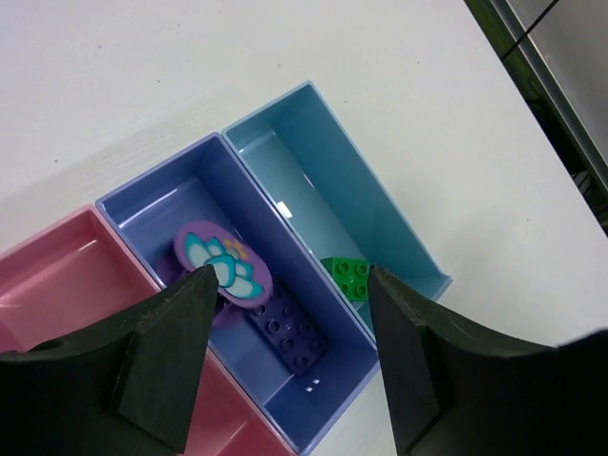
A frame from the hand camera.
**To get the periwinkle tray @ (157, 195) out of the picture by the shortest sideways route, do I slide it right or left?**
left

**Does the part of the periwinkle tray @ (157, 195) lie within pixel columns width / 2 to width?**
no

